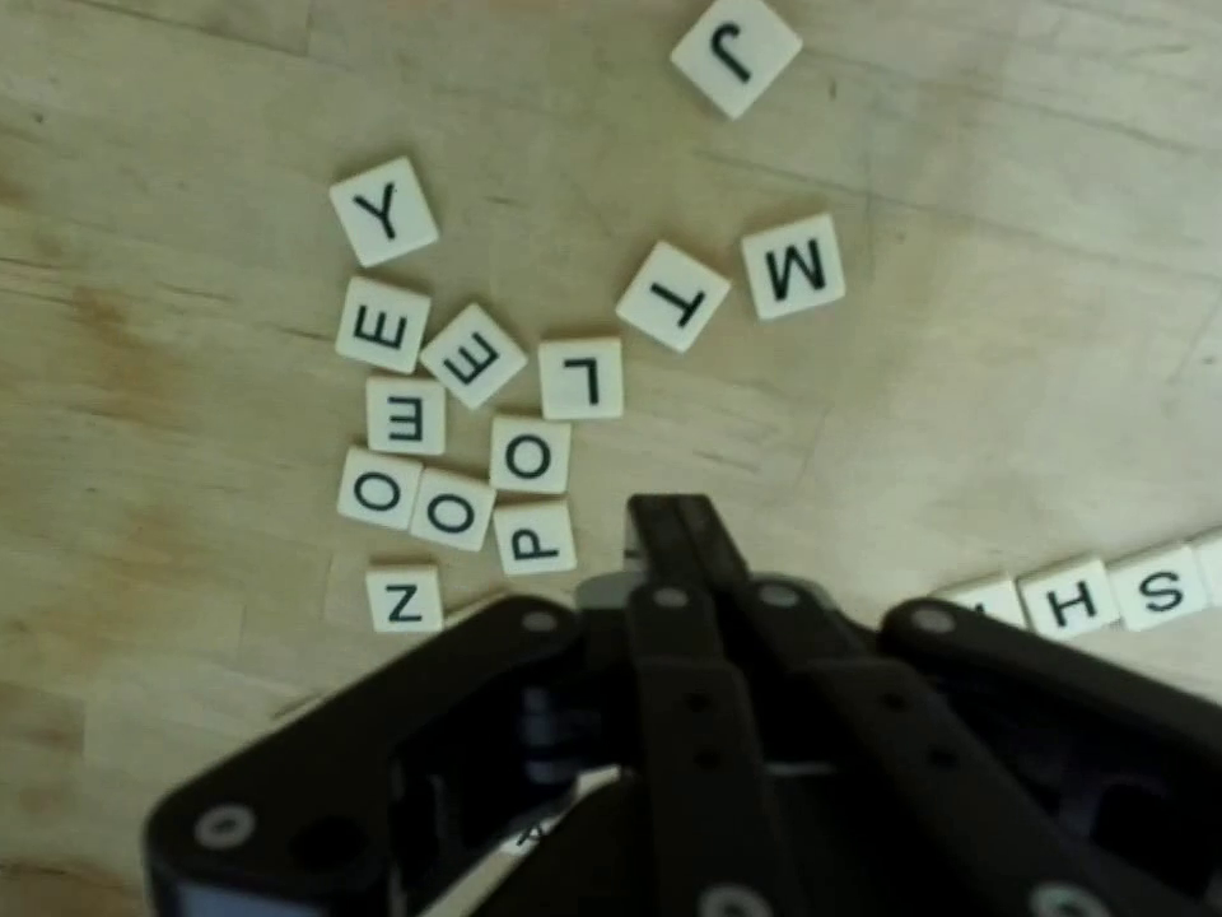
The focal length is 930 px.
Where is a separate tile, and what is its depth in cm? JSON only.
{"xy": [791, 252], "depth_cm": 19.9}
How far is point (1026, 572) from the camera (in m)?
0.23
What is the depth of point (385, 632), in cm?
25.2
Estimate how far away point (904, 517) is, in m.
0.23
